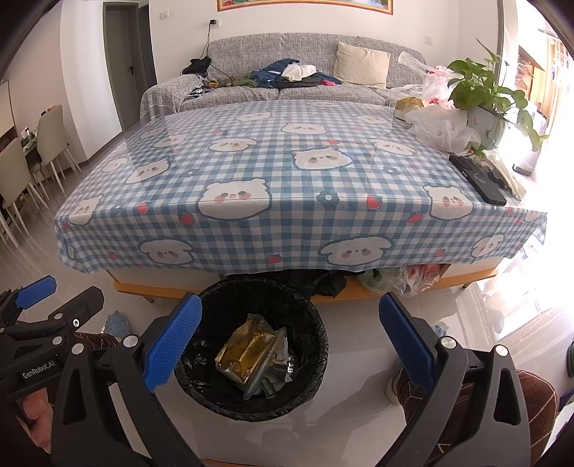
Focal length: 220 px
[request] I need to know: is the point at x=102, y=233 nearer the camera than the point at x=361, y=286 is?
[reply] Yes
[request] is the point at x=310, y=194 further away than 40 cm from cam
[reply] No
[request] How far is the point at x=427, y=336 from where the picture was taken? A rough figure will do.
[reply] Approximately 7 cm
